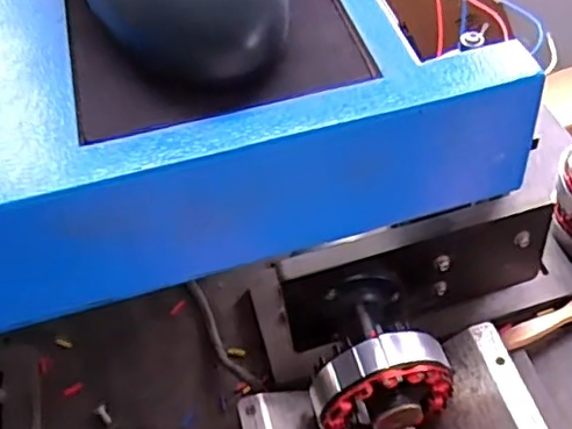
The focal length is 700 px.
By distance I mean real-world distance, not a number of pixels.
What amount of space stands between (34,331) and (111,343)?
0.062m

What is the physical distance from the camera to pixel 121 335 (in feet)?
1.884

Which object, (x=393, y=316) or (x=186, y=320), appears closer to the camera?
(x=393, y=316)

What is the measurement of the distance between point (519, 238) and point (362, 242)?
114 millimetres

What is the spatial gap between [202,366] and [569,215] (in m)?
0.313

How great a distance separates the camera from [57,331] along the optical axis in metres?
0.583

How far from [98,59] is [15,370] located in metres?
0.412

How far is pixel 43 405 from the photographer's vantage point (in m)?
0.539

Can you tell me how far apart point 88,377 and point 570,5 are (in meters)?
1.205

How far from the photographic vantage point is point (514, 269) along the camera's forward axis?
50.6cm

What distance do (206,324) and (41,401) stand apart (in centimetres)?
13.0

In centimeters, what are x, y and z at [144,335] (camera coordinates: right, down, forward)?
(-11.0, 9.5, 57.1)

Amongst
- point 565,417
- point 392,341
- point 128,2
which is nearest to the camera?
point 128,2

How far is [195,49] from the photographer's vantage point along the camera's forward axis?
0.638 ft

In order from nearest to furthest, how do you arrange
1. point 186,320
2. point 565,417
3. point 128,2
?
point 128,2 < point 565,417 < point 186,320

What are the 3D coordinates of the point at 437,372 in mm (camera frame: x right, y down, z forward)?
(92, 96, 424)

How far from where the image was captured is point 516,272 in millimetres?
510

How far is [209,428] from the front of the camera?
51.5cm

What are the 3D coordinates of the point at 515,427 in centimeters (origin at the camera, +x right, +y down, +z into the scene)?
(14.3, 13.3, 43.1)

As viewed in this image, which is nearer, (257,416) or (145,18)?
(145,18)

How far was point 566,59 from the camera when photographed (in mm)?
1390

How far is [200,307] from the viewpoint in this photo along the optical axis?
58.4cm

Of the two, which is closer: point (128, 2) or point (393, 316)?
point (128, 2)
